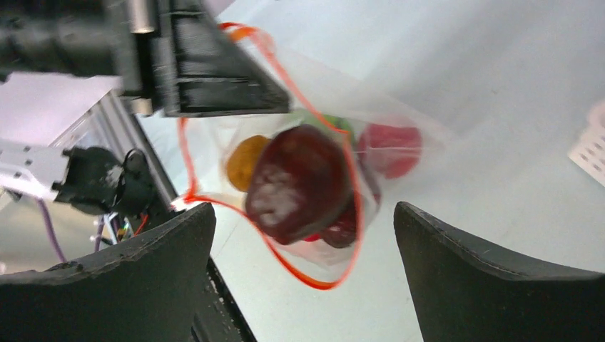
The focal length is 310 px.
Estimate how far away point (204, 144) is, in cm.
54.2
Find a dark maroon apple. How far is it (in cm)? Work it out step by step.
Location: (299, 190)
Opposite edges: (257, 226), (338, 145)
Size in pixels = √((338 - 257)² + (226 - 145)²) = 115 px
Physical size ≈ 7.7 cm
Depth = focal length × physical size / size in pixels = 310 × 7.7 / 115 = 20.8 cm
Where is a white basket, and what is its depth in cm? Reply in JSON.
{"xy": [586, 153], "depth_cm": 32.1}
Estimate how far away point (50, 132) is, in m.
0.69
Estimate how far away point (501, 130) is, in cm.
38.7
